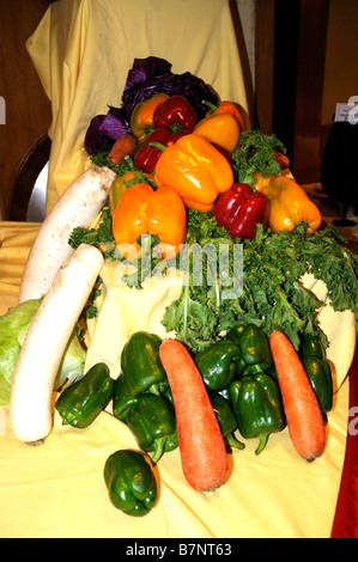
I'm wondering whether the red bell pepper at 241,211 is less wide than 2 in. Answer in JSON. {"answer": false}
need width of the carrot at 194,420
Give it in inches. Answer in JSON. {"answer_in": 1.9}
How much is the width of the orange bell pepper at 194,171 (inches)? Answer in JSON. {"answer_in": 3.4}
